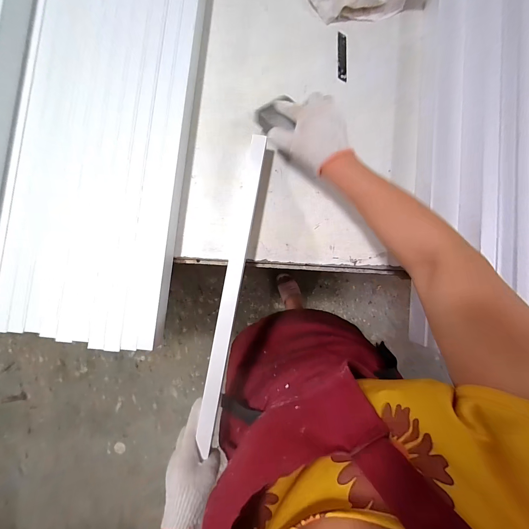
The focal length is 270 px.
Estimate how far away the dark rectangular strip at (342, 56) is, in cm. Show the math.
Opposite edges: (342, 32), (342, 81)
Real size ≈ 9.7 cm
Apparent size = 81 - 32 = 49 px
Depth = focal length · real size / apparent size = 270 · 9.7 / 49 = 53.4 cm
